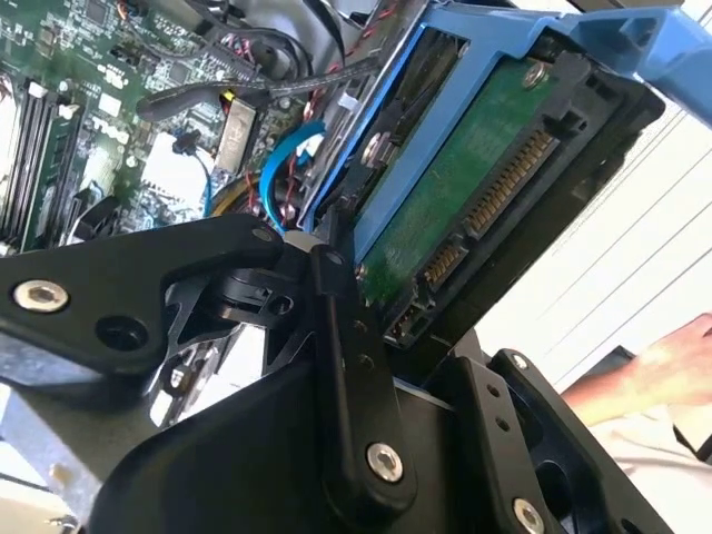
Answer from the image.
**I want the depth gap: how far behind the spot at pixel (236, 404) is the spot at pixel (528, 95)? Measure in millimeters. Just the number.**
22

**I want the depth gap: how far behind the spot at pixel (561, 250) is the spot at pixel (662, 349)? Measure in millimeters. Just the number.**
162

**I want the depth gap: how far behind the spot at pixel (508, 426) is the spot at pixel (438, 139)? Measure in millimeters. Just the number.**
31

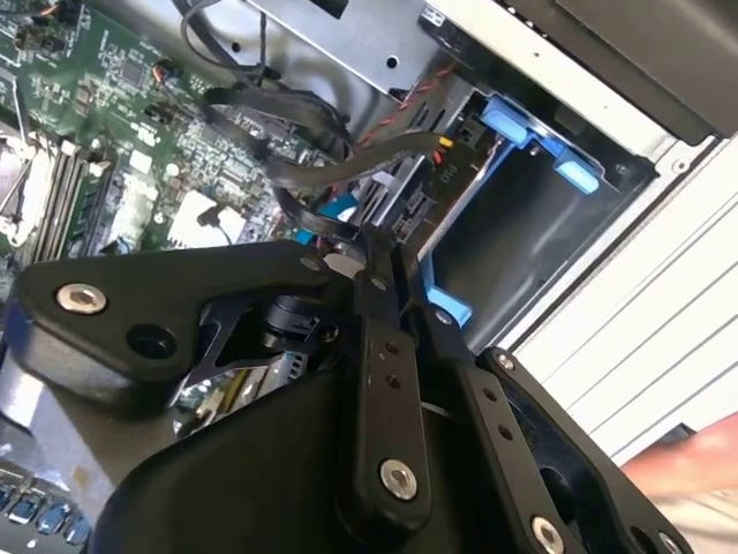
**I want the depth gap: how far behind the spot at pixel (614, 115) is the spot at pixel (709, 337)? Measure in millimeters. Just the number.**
222

